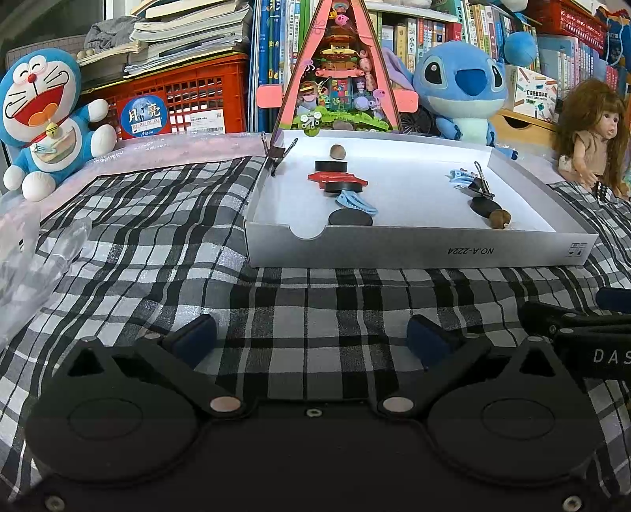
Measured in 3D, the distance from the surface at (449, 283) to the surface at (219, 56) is 0.424 metres.
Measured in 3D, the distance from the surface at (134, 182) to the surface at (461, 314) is 0.356 metres.
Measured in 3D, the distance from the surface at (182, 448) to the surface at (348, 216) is 0.195 metres.
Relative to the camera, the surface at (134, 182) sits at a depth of 0.301 metres.
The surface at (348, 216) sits 0.220 metres from the camera.
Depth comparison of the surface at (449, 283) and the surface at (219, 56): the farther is the surface at (219, 56).
